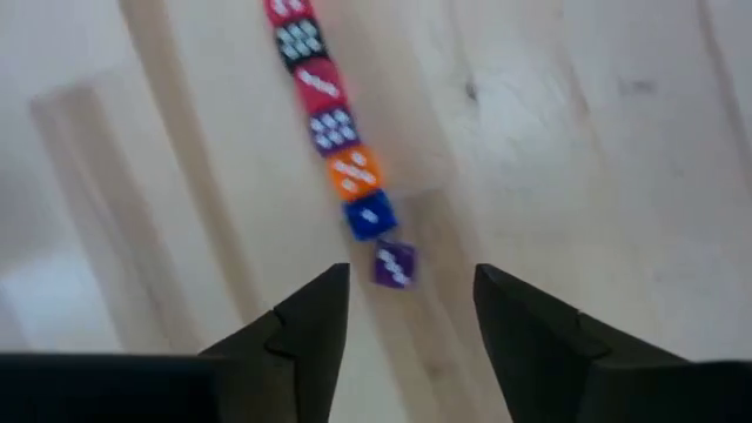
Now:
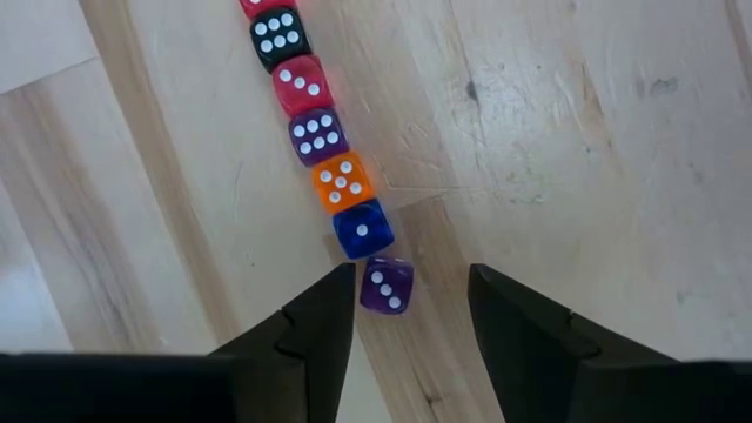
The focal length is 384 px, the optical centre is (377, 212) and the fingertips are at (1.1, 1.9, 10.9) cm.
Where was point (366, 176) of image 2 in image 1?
[376, 167]
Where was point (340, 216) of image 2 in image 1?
[352, 202]
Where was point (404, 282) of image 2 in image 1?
[408, 261]
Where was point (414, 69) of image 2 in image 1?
[420, 71]
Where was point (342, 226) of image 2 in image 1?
[354, 212]
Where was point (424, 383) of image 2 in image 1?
[429, 355]
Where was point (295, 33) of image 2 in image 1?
[315, 40]
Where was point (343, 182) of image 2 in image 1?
[355, 171]
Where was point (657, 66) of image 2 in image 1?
[638, 70]
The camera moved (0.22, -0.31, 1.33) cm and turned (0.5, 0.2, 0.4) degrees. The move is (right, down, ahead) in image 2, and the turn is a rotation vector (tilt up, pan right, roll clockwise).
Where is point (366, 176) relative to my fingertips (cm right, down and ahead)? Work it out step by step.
Same point in image 1: (376, 167)
Lens distortion: small
Without the rotation = (376, 167) rotated by (-0.5, -0.2, -0.4) degrees = (374, 170)
Shift in x = 374 - 366 = 8 px, too small to triangulate
Depth by eye: about 10.3 cm
Right of the camera = (x - centre x) * depth / focal length = (366 - 377) * 10.3 / 384 = -0.3 cm
Down from the camera = (y - centre y) * depth / focal length = (176 - 212) * 10.3 / 384 = -1.0 cm
From the fingertips = (right, down, depth) - fingertips = (-0.3, -1.0, 10.3) - (1.1, 1.9, 10.9) = (-1.4, -2.9, -0.6) cm
Between the fingers? no
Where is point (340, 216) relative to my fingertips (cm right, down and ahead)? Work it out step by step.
Same point in image 1: (352, 202)
Lens distortion: small
Without the rotation = (352, 202) rotated by (-0.5, -0.2, -0.4) degrees = (351, 206)
Shift in x = 351 - 340 = 11 px
Pixels from centre = 351 - 377 = -26 px
Depth = (focal length * move right - pixels from centre * move ahead) / shift = (384 * 0.22 - (-26) * 1.33) / 11 = (84.48 - (-34.58)) / 11 = 119.06 / 11 = 10.8 cm
Right of the camera = (x - centre x) * depth / focal length = (340 - 377) * 10.8 / 384 = -1.0 cm
Down from the camera = (y - centre y) * depth / focal length = (216 - 212) * 10.8 / 384 = 0.1 cm
From the fingertips = (right, down, depth) - fingertips = (-1.0, 0.1, 10.8) - (1.1, 1.9, 10.9) = (-2.1, -1.8, -0.1) cm
Between the fingers? maybe
